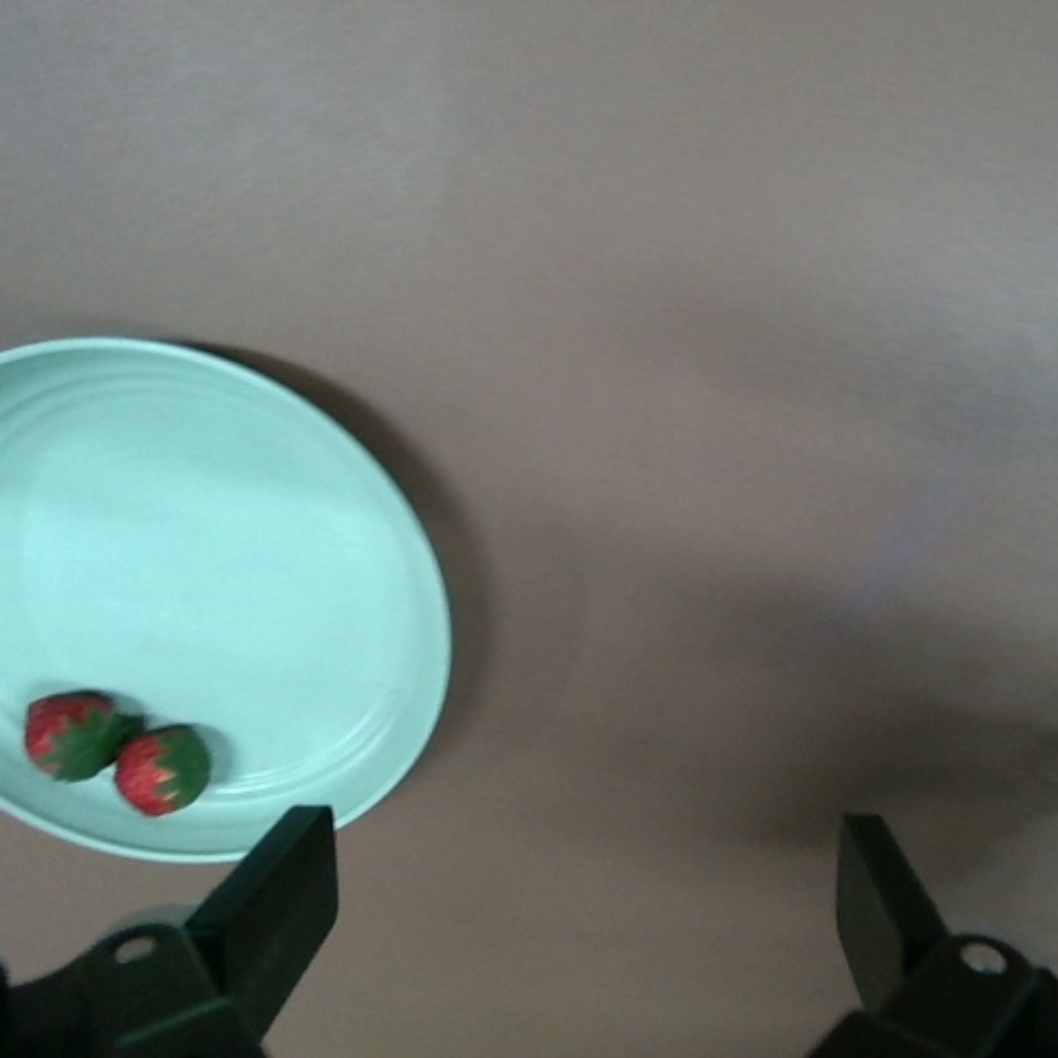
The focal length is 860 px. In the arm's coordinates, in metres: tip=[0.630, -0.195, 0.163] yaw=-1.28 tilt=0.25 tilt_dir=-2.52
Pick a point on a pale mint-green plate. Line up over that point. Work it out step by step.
Pale mint-green plate: at (162, 534)
Going straight down, the gripper lands at: (577, 564)
Gap right in the picture ≈ -0.147 m
Gap up in the picture ≈ 0.019 m
Picture right, in the arm's axes = (cos(yaw), sin(yaw)) = (cos(-1.28), sin(-1.28)) = (0.287, -0.958)
Picture up, in the arm's axes = (-sin(yaw), cos(yaw)) = (0.958, 0.287)
Move = gap right × picture right + gap up × picture up = -0.147 × (0.287, -0.958) + 0.019 × (0.958, 0.287) = (-0.024, 0.146) m
Target = tip + move = (0.630, -0.195) + (-0.024, 0.146) = (0.606, -0.049) m
Distance to move = √((-0.024)² + 0.146²) = 0.148 m
Lined up to begin with (within 0.02 m)? 0.148 ≥ 0.02, so no
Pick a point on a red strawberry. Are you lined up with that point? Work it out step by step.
Red strawberry: at (162, 765)
Going straight down, the gripper lands at: (577, 564)
Gap right in the picture ≈ -0.155 m
Gap up in the picture ≈ -0.064 m
Picture right, in the arm's axes = (cos(yaw), sin(yaw)) = (cos(-1.28), sin(-1.28)) = (0.287, -0.958)
Picture up, in the arm's axes = (-sin(yaw), cos(yaw)) = (0.958, 0.287)
Move = gap right × picture right + gap up × picture up = -0.155 × (0.287, -0.958) + (-0.064) × (0.958, 0.287) = (-0.106, 0.130) m
Target = tip + move = (0.630, -0.195) + (-0.106, 0.130) = (0.524, -0.065) m
Distance to move = √((-0.106)² + 0.130²) = 0.168 m
Lined up (within 0.02 m)? 0.168 ≥ 0.02, so no
